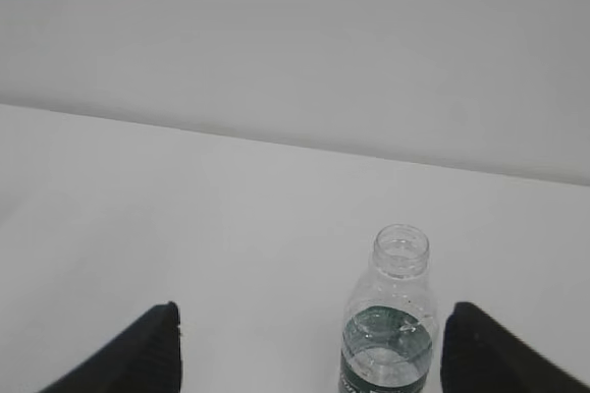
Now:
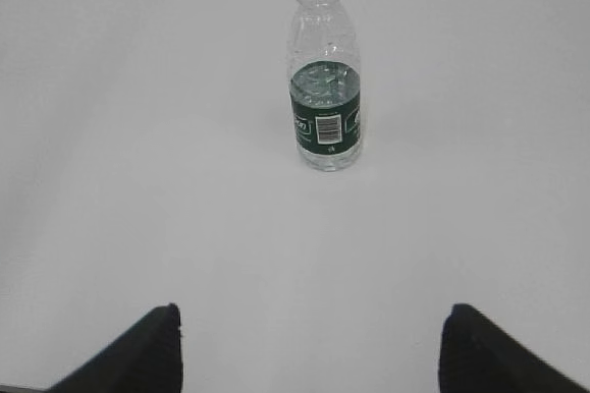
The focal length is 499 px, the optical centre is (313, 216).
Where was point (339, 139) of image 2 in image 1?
out of view
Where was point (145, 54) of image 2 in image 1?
[183, 224]
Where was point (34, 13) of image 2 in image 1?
[78, 154]
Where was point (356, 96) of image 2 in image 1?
[424, 374]
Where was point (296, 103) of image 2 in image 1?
[348, 367]
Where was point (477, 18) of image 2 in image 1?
[560, 240]
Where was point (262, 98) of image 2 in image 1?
[304, 306]
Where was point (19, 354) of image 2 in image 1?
out of view
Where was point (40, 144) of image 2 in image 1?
[40, 327]
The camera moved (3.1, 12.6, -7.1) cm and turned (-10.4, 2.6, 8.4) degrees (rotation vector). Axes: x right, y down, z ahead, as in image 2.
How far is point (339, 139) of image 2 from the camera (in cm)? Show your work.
In image 1: out of view, so can't triangulate
Depth by eye: about 42.3 cm
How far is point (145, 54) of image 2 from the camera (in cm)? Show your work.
In image 1: (183, 224)
Lens distortion: small
With the camera's turn undone = (183, 224) rotated by (10.4, -2.6, -8.4) degrees = (153, 154)
Parallax in y = 154 - 54 = 100 px
Pixels from centre = 154 - 216 = -62 px
Depth = (focal length * move down - pixels from centre * move ahead) / parallax = (499 * 12.6 - (-62) * (-7.1)) / 100 = (6287.4 - 440.2) / 100 = 5847.2 / 100 = 58.5 cm
